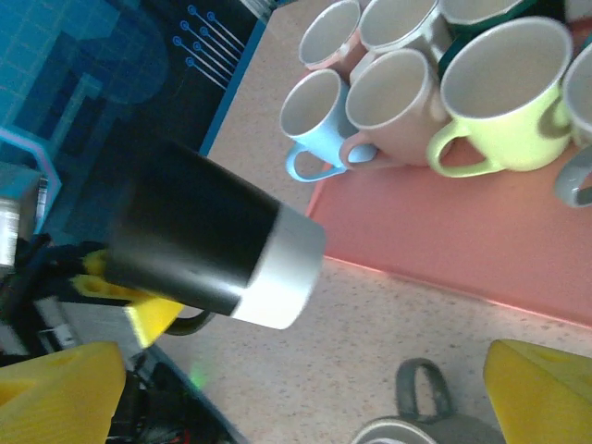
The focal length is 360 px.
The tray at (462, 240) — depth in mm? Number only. 329
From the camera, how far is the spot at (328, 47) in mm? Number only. 402
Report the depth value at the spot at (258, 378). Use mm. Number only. 432
